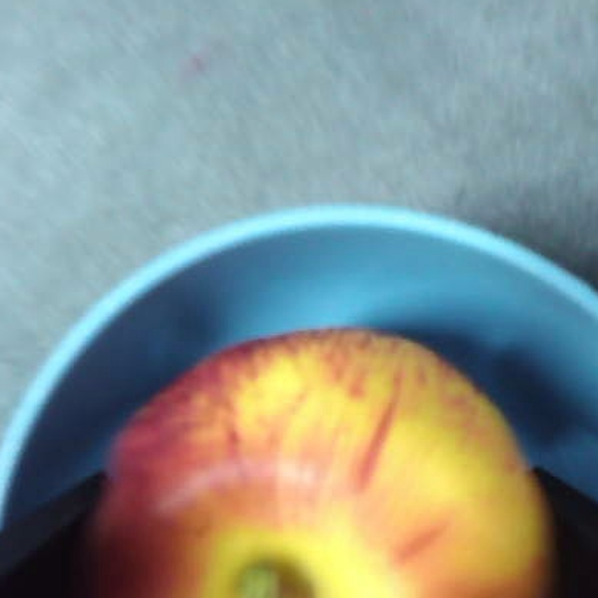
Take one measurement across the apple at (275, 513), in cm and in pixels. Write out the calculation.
Physical size ~ 6.4 cm
Edges: (96, 513), (546, 513)
Size in the image = 546 - 96 = 450 px
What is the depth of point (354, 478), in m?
0.09
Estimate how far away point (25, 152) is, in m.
0.19
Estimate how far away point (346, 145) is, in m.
0.17
